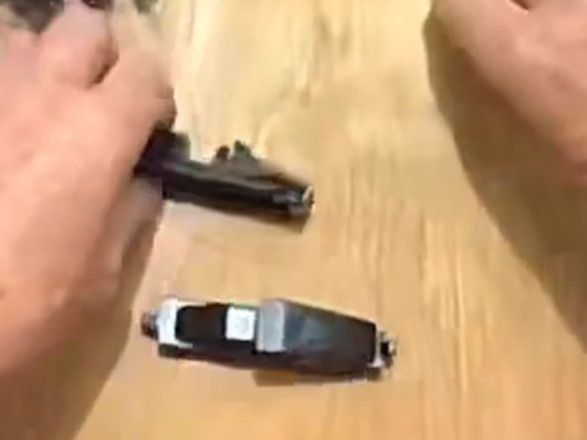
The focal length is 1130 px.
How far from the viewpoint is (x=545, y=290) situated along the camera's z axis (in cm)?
40.2

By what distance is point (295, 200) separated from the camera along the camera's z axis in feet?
1.298

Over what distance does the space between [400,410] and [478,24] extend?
131mm

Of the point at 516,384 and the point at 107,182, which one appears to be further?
the point at 516,384

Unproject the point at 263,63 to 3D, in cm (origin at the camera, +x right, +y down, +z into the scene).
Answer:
(-1.1, -5.8, 42.2)

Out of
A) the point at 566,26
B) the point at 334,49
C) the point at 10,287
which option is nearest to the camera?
the point at 10,287

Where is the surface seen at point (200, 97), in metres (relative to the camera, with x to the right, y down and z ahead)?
(-0.034, -0.045, 0.414)

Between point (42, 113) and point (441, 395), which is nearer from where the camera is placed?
point (42, 113)

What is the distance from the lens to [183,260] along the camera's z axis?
15.56 inches

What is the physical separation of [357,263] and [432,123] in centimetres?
5.9

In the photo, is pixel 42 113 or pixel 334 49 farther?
pixel 334 49

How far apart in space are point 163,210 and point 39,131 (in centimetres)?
8.5

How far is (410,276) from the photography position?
1.323 feet

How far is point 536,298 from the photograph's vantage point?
0.400 meters

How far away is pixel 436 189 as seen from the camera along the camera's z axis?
412 millimetres

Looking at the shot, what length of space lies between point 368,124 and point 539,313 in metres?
0.090

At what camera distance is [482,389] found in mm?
392

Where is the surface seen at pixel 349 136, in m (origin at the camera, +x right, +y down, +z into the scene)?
(0.020, -0.031, 0.416)

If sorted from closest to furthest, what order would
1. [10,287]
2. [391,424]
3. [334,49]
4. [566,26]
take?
1. [10,287]
2. [566,26]
3. [391,424]
4. [334,49]

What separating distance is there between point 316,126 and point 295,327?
0.083 metres

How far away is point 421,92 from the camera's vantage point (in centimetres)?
42.0

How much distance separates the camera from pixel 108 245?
0.332 metres

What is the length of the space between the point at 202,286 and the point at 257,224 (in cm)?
3.0
